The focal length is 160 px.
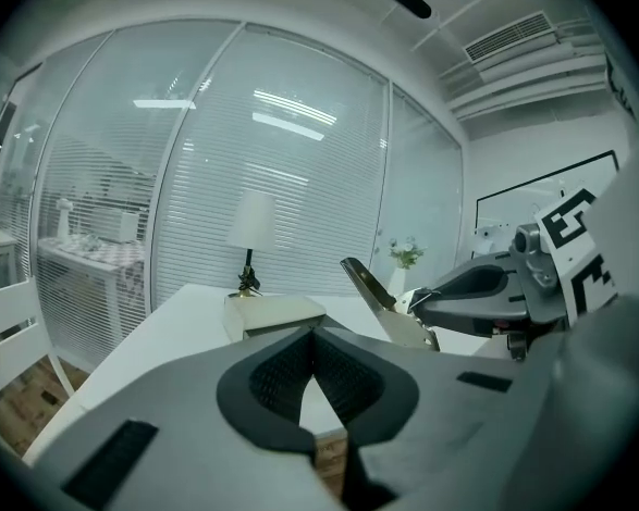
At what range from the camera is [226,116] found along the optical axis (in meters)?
0.539

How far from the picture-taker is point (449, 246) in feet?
4.225

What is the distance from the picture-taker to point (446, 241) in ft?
4.146

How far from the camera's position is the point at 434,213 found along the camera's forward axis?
1142 mm

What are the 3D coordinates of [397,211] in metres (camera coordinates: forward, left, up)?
(0.975, -0.502, 0.277)

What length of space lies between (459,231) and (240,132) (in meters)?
1.945

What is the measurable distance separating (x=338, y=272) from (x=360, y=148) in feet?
2.342

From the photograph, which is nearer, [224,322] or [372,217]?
[224,322]

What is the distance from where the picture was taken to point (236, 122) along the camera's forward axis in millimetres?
562

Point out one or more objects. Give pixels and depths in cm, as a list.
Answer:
- box [275, 316]: 36.9 cm

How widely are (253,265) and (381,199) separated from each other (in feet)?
2.607

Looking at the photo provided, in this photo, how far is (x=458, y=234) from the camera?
53.28 inches

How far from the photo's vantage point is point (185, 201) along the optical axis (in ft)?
1.811

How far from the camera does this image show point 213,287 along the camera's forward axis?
24.98 inches

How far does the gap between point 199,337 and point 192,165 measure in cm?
67.3

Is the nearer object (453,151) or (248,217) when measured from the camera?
(248,217)

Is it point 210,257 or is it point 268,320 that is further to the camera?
point 210,257

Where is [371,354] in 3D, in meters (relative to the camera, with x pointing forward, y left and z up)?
(0.066, -0.023, -0.044)
